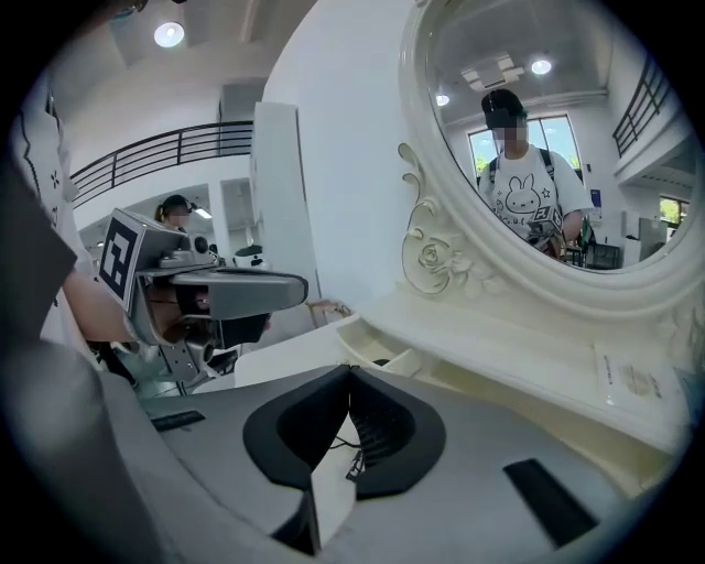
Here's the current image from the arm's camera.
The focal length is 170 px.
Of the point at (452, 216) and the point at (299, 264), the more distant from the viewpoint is the point at (299, 264).
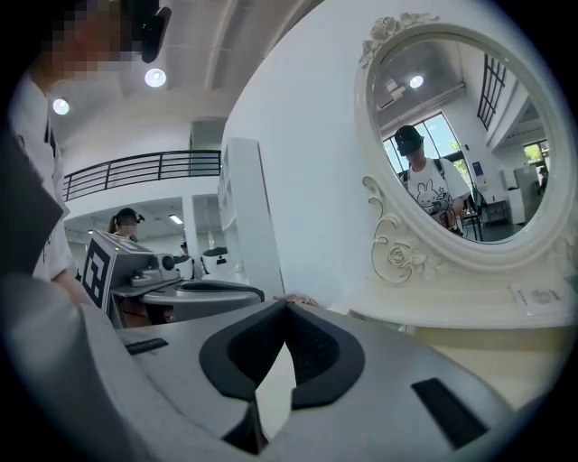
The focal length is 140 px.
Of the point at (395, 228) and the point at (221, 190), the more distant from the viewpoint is the point at (221, 190).
